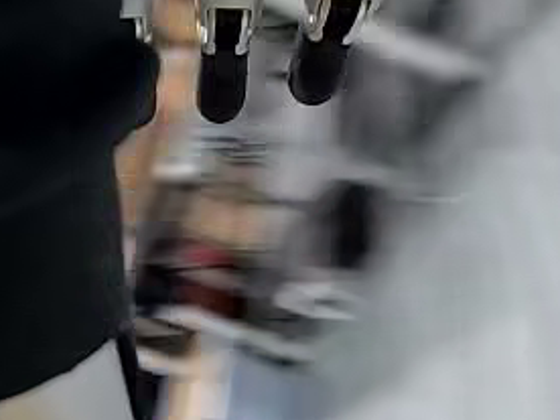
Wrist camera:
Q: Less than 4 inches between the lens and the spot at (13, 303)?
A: Yes
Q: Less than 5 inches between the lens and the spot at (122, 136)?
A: Yes
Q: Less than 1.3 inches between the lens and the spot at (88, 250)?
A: No
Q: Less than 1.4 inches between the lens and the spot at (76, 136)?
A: No
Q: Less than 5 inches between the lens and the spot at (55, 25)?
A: Yes
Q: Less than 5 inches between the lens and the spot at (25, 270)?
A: Yes
